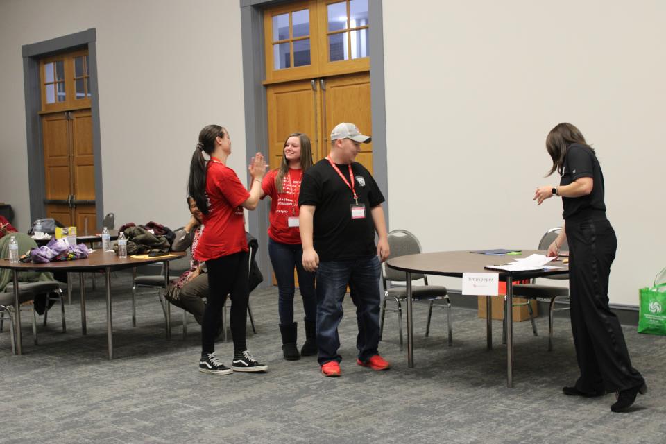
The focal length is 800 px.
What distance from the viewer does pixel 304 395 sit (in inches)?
166

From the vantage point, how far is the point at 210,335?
4.76 metres

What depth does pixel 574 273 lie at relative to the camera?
3.86 m

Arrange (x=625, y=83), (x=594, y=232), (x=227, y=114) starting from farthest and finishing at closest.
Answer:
(x=227, y=114)
(x=625, y=83)
(x=594, y=232)

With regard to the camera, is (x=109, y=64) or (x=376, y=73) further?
(x=109, y=64)

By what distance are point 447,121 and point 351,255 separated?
266cm

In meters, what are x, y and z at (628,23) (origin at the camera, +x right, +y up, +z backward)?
(2.12, 1.43, -5.76)

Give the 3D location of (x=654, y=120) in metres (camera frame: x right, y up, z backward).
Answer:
(2.29, 0.72, -5.70)

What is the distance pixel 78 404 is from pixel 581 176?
2793 mm

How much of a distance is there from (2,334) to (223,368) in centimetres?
249

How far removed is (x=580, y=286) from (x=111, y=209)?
768cm

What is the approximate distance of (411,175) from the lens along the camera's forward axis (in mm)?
7137

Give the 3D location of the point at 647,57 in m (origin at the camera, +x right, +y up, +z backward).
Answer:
(2.24, 1.17, -5.70)

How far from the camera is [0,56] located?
11.9 m

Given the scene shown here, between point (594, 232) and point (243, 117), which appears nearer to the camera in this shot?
point (594, 232)

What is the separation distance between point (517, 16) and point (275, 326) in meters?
3.10

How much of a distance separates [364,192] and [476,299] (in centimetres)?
250

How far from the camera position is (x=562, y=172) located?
3.98 meters

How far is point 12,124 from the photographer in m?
11.9

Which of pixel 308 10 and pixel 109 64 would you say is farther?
pixel 109 64

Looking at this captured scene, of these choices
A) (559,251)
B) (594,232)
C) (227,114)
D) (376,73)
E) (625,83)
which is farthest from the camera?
(227,114)

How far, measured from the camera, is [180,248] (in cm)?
581

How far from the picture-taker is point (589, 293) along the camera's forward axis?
3.82 meters
